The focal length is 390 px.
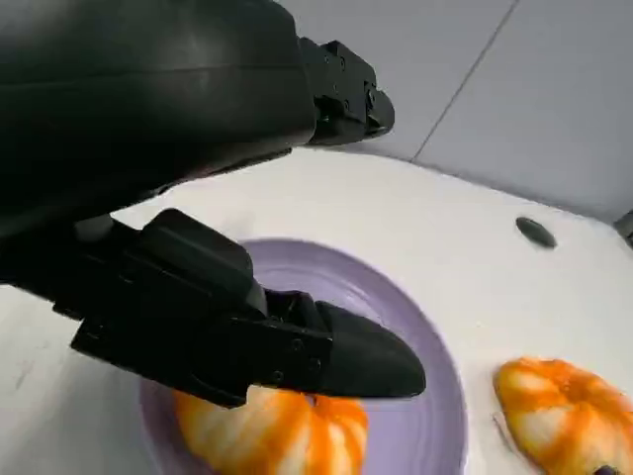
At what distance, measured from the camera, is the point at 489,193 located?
20.15 inches

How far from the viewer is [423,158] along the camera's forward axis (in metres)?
0.468

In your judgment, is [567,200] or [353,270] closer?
[353,270]

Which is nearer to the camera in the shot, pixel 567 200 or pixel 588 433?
pixel 588 433

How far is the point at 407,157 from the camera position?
0.463m

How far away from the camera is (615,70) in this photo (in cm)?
39.3

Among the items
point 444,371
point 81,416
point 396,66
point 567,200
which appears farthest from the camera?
point 567,200

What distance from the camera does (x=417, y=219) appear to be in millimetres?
415

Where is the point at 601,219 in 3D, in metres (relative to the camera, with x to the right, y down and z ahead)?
(0.406, -0.029, 0.559)

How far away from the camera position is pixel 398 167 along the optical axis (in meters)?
0.473

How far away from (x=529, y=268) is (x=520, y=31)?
24.1 cm

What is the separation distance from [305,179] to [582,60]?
30.1 centimetres

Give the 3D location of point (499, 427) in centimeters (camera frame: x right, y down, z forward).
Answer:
(12.8, 13.6, 27.7)

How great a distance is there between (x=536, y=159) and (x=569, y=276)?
0.146 m

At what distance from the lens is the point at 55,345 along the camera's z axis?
8.34 inches

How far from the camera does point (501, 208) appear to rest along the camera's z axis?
49.7cm

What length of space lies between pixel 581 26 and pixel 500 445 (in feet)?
1.227

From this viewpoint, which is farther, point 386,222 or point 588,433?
point 386,222

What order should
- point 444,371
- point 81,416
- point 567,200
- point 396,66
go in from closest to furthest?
point 81,416
point 444,371
point 396,66
point 567,200

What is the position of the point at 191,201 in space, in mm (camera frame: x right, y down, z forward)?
(-106, -31, 318)

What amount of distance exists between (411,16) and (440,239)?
21.3 cm

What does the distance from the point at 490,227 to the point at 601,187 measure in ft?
0.637

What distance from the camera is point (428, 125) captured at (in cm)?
42.9
